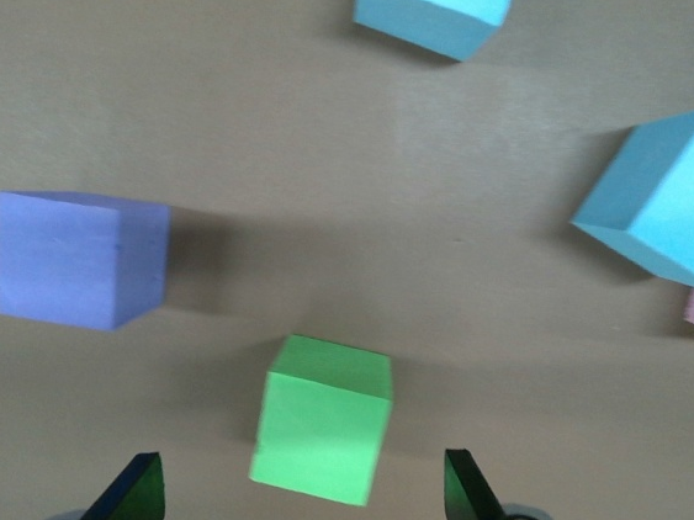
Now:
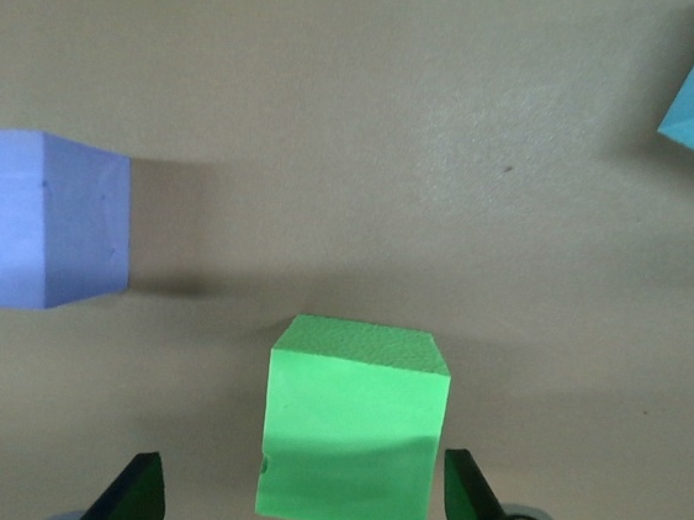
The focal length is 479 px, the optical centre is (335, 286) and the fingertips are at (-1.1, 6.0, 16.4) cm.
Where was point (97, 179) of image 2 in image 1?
[148, 229]
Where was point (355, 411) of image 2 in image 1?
[325, 418]
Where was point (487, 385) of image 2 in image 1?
[426, 395]
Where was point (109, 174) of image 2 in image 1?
[155, 223]
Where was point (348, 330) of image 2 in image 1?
[325, 354]
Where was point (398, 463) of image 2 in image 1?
[351, 454]
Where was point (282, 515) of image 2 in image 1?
[269, 482]
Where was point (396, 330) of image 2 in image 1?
[361, 354]
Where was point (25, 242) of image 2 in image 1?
[101, 284]
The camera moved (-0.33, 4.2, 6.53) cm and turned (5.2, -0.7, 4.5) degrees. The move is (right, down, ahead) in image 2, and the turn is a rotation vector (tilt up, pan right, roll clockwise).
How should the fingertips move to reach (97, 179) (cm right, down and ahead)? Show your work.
Match in image 1: (148, 229)
Lens distortion: small
Corrected for the turn = (148, 229) rotated by (-5.2, 0.7, -4.5) degrees = (154, 287)
Disparity in y = 287 - 179 = 108 px
Pixels from centre = 287 - 286 = 1 px
Depth = (focal length * move down - pixels from centre * move ahead) / disparity = (479 * 4.2 - 1 * 6.53) / 108 = (2011.8 - 6.53) / 108 = 2005.27 / 108 = 18.6 cm
Right of the camera = (x - centre x) * depth / focal length = (97 - 335) * 18.6 / 479 = -9.2 cm
Down from the camera = (y - centre y) * depth / focal length = (179 - 286) * 18.6 / 479 = -4.2 cm
Offset = (right, down, depth) - fingertips = (-9.2, -4.2, 18.6) - (-1.1, 6.0, 16.4) = (-8.1, -10.2, 2.2) cm
Between the fingers? no
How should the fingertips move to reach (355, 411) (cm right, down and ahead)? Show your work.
Match in image 1: (325, 418)
Lens distortion: small
Corrected for the turn = (325, 418) rotated by (-5.2, 0.7, -4.5) degrees = (343, 466)
Disparity in y = 466 - 411 = 55 px
Pixels from centre = 466 - 286 = 180 px
Depth = (focal length * move down - pixels from centre * move ahead) / disparity = (479 * 4.2 - 180 * 6.53) / 55 = (2011.8 - 1175.4) / 55 = 836.4 / 55 = 15.2 cm
Right of the camera = (x - centre x) * depth / focal length = (355 - 335) * 15.2 / 479 = 0.6 cm
Down from the camera = (y - centre y) * depth / focal length = (411 - 286) * 15.2 / 479 = 4.0 cm
Offset = (right, down, depth) - fingertips = (0.6, 4.0, 15.2) - (-1.1, 6.0, 16.4) = (1.7, -2.0, -1.2) cm
Between the fingers? no
